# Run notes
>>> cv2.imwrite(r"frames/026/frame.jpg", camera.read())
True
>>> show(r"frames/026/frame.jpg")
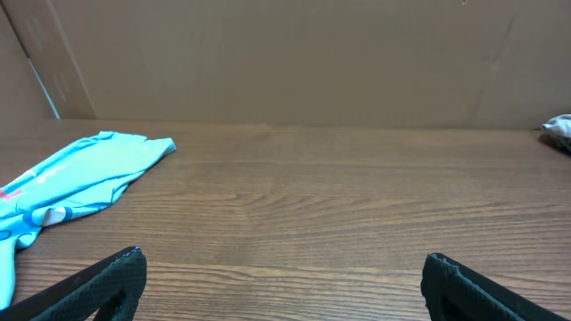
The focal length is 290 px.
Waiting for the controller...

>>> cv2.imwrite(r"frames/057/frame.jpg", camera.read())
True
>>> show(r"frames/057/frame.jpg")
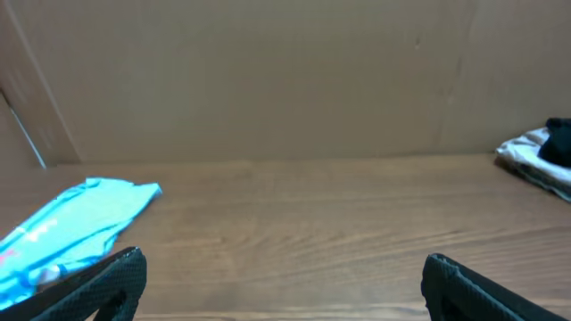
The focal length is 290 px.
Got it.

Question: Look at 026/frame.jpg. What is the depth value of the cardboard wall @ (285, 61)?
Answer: It's roughly 0.544 m from the lens.

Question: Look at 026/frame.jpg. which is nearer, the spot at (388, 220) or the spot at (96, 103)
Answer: I'd say the spot at (388, 220).

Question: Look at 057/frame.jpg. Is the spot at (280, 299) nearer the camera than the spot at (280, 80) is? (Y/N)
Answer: Y

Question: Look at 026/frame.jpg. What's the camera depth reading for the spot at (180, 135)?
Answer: The camera is 0.565 m from the spot at (180, 135).

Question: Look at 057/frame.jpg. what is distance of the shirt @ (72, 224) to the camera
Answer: Somewhere near 0.427 m.

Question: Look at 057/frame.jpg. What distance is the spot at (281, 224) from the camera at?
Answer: 0.463 m.

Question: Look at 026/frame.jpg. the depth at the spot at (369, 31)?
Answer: Somewhere near 0.511 m.

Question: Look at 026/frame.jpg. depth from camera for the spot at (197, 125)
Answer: It's about 0.609 m away.

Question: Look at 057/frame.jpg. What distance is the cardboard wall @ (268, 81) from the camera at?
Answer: 0.562 m, roughly.

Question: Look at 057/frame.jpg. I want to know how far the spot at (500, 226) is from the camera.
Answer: Depth: 0.450 m.

